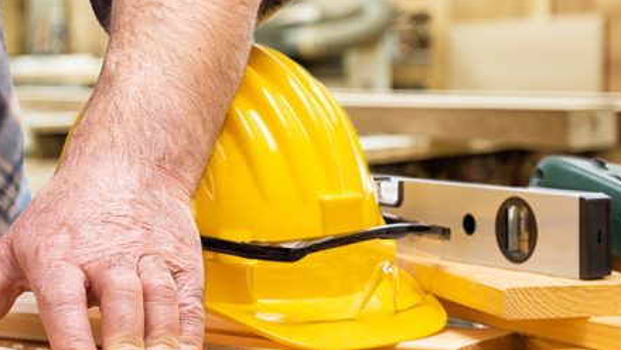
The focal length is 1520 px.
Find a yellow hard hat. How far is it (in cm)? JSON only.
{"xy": [302, 201], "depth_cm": 97.7}
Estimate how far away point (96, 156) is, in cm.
91.1
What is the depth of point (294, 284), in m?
0.968
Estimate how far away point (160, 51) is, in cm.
97.2
